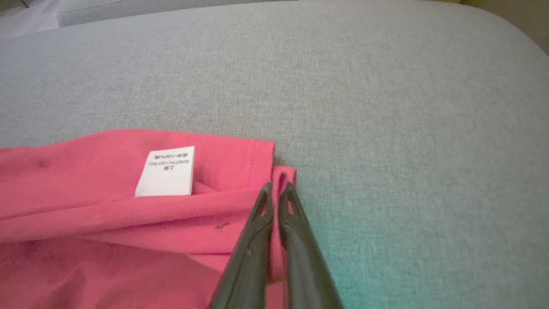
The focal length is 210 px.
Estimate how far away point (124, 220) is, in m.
0.101
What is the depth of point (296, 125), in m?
0.169
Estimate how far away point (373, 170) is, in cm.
15.0
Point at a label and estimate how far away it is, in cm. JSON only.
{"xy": [167, 171], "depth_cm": 11.1}
